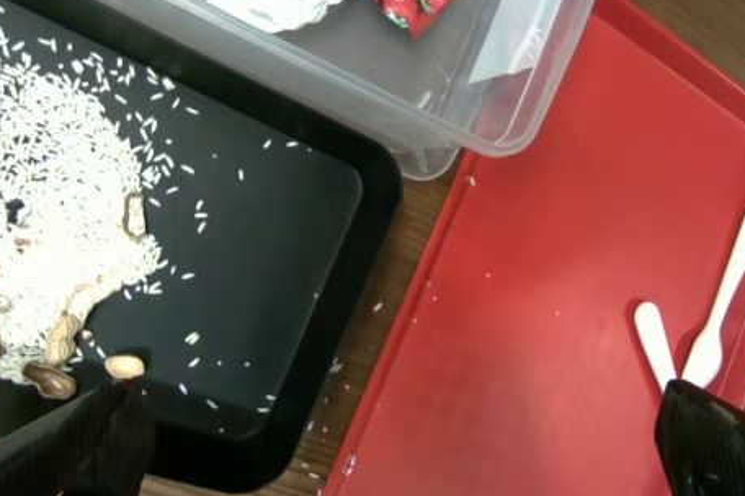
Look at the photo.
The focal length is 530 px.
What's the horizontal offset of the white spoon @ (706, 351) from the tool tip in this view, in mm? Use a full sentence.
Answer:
For the fingers to line up with the white spoon @ (706, 351), the hand should shift 226 mm to the right.
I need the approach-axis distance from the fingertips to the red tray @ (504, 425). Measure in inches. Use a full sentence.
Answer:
The approach depth from the fingertips to the red tray @ (504, 425) is about 7.2 in.
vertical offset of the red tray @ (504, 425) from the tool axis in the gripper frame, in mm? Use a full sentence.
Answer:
The TCP, moving up or down in the gripper's own frame to center on the red tray @ (504, 425), needs to go 201 mm down.
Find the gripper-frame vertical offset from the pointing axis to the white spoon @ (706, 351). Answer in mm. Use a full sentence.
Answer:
The TCP, moving up or down in the end effector's frame to center on the white spoon @ (706, 351), needs to go 190 mm down.
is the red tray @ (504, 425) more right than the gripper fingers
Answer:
Yes.
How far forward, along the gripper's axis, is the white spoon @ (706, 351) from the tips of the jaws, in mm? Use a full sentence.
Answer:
In the pointing direction, the distance still to close between the jaws and the white spoon @ (706, 351) is 242 mm.
